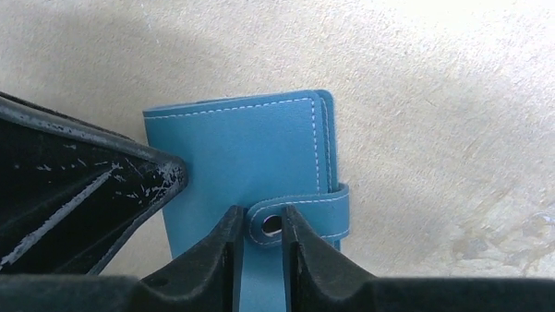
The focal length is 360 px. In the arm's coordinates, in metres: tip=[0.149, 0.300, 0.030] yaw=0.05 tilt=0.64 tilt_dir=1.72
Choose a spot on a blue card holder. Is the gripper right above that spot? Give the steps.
Blue card holder: at (258, 152)
Where the gripper would land: (262, 214)
Error right in the image ≈ -0.002 m
Error up in the image ≈ 0.025 m
Image right, in the arm's axes = (cos(yaw), sin(yaw)) = (cos(0.05), sin(0.05)) = (0.999, 0.050)
Image up, in the arm's axes = (-sin(yaw), cos(yaw)) = (-0.050, 0.999)
Move = error right × image right + error up × image up = -0.002 × (0.999, 0.050) + 0.025 × (-0.050, 0.999) = (-0.003, 0.025) m
Target = tip + move = (0.149, 0.300) + (-0.003, 0.025) = (0.146, 0.325) m
Distance to move = √((-0.003)² + 0.025²) = 0.025 m
Lined up (within 0.02 m)? 0.025 ≥ 0.02, so no
